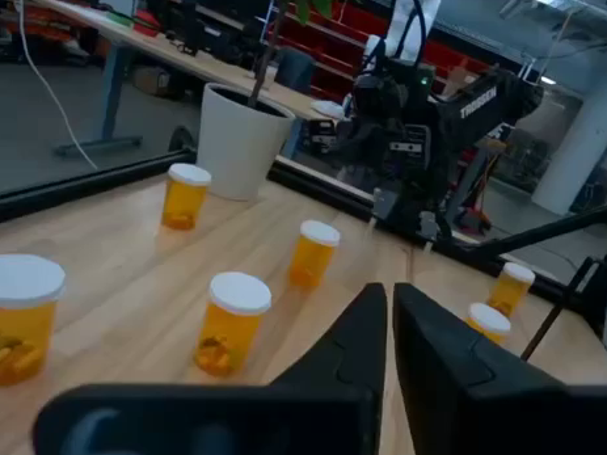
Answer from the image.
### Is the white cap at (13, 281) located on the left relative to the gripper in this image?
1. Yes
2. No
1

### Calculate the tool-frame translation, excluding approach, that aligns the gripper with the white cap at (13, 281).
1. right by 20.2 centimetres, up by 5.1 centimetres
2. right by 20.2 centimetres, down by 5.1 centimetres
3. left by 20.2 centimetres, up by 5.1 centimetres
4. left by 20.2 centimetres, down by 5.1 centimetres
4

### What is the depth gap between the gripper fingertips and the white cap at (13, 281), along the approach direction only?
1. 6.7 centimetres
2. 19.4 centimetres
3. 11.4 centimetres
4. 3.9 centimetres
3

